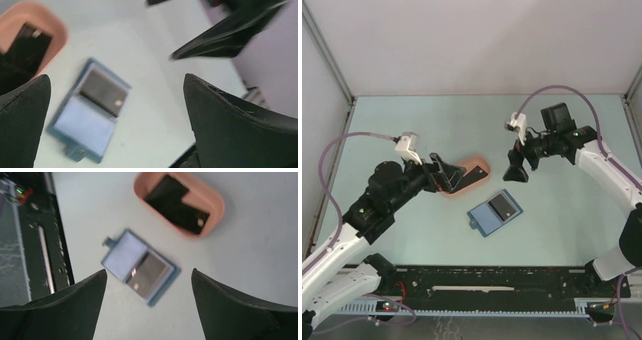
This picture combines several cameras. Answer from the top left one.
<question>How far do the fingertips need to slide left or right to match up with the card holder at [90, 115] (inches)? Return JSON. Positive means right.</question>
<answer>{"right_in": -1.8}</answer>
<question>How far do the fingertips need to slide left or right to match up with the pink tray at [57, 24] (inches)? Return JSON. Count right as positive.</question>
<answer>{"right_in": -4.1}</answer>
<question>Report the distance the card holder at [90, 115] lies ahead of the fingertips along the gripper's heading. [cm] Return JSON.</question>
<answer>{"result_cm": 8.3}</answer>
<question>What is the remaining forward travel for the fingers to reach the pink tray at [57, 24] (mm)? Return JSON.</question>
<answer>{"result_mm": 206}</answer>
